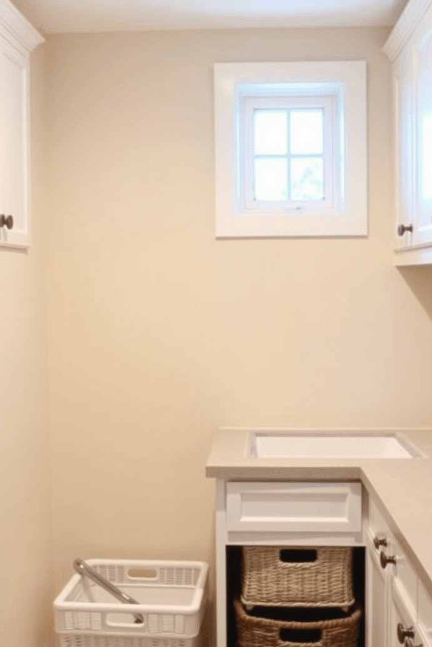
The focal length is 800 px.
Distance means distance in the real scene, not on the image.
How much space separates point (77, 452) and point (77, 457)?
2 cm

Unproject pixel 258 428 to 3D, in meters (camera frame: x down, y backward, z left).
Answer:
(0.38, -2.88, -0.15)

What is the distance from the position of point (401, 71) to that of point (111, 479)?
1742 millimetres

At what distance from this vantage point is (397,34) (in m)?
2.55

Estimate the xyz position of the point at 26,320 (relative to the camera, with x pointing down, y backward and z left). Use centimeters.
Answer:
(-1, -261, 62)

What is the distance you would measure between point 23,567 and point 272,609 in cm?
81

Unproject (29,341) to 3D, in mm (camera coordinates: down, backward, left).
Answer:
(59, -2641, 619)

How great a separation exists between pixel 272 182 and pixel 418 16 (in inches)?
33.2

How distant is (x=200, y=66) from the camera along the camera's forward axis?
2.86m

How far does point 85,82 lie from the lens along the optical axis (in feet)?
9.43

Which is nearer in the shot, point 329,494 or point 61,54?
point 329,494

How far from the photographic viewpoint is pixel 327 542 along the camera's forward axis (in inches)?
94.5

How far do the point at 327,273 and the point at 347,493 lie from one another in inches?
33.7

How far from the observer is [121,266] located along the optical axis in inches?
114

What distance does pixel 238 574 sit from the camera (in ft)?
8.48

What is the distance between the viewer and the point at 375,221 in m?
2.86

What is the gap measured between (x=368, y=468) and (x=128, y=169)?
1.38 m

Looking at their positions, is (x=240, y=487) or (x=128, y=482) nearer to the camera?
(x=240, y=487)

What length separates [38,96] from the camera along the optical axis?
277 cm

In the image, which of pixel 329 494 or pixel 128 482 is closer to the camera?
pixel 329 494

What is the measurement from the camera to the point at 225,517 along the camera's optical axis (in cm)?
240
